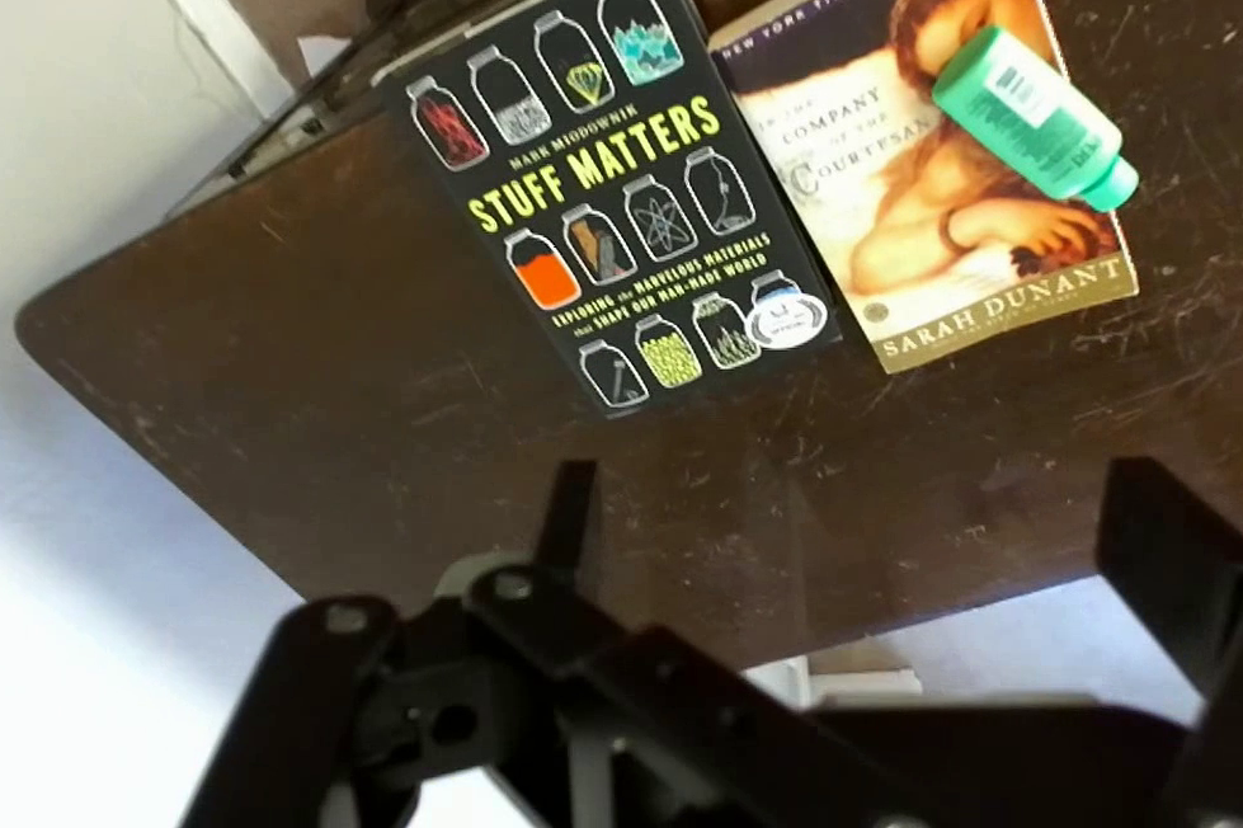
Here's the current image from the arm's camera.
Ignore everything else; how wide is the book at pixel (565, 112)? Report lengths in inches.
I'd estimate 5.7 in.
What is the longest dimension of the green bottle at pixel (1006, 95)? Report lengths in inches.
About 3.8 in, I think.
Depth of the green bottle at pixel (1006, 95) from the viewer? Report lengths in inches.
Looks like 15.1 in.
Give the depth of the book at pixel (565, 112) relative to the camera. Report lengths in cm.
42.2 cm, roughly.
